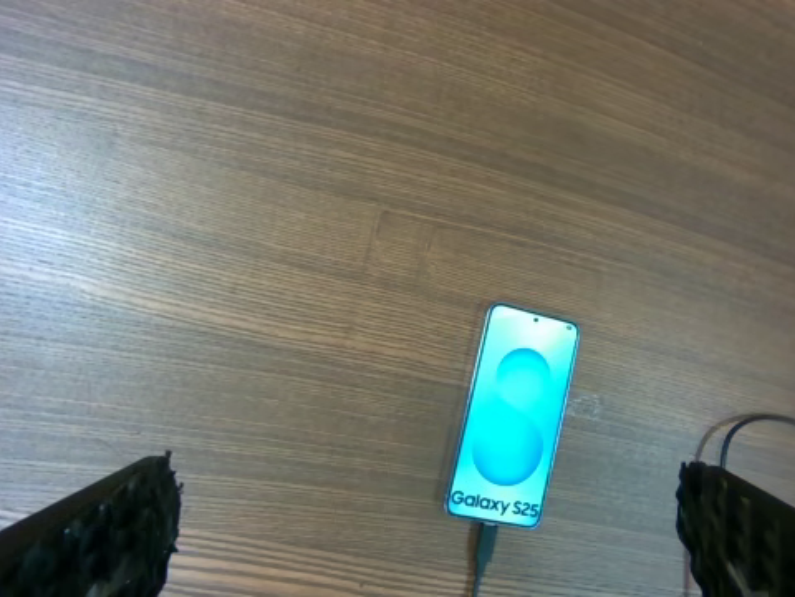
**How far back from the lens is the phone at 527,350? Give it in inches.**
Roughly 15 inches from the viewpoint.

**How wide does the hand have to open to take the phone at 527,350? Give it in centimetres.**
Somewhere near 7 centimetres.

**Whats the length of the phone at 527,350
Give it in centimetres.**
It measures roughly 14 centimetres.

